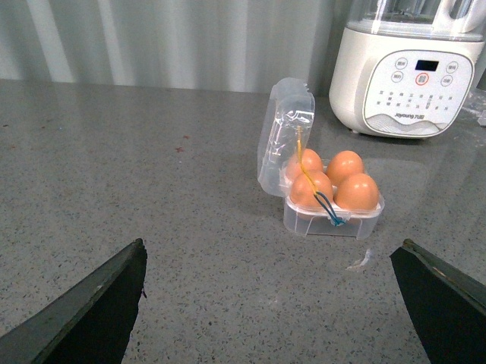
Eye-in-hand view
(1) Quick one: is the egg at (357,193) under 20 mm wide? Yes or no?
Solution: No.
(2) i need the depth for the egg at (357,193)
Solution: 29.0 cm.
